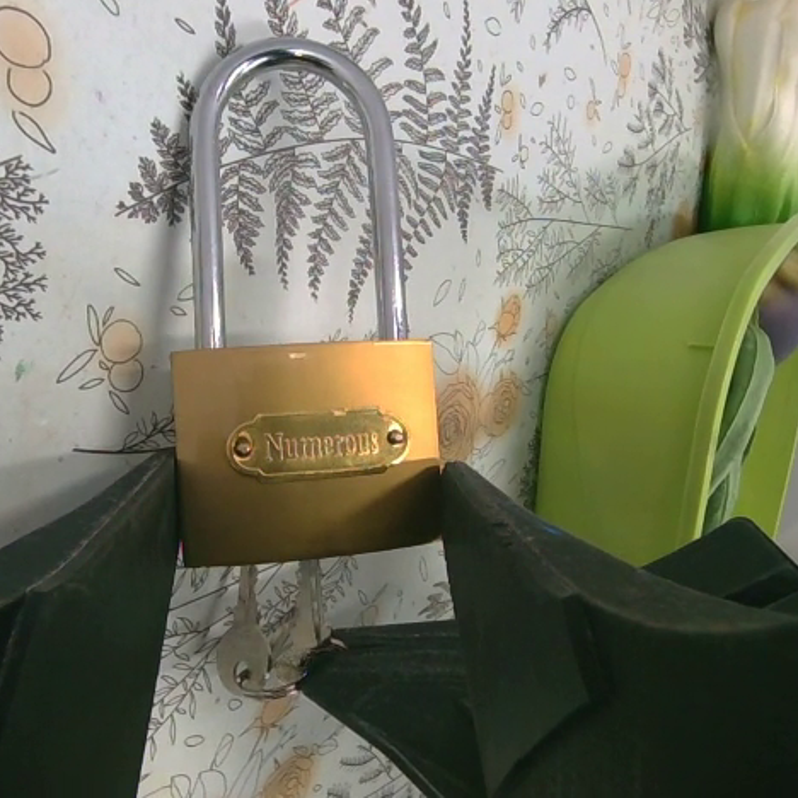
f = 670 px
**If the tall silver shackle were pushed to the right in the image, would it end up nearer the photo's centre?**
yes

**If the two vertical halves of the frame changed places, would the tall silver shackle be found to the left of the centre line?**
no

